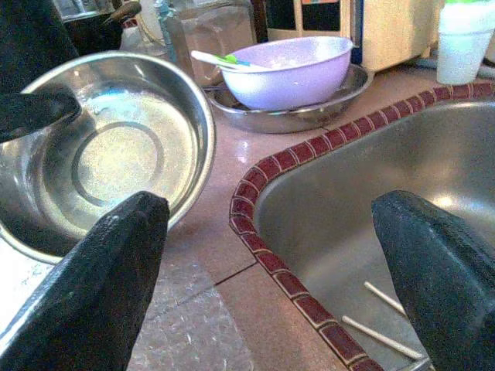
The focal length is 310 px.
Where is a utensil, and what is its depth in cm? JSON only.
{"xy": [141, 135], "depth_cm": 22.8}
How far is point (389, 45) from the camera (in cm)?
35.7
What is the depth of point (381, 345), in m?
0.281
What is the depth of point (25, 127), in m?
0.193
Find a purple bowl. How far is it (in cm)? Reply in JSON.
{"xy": [308, 66], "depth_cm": 27.7}
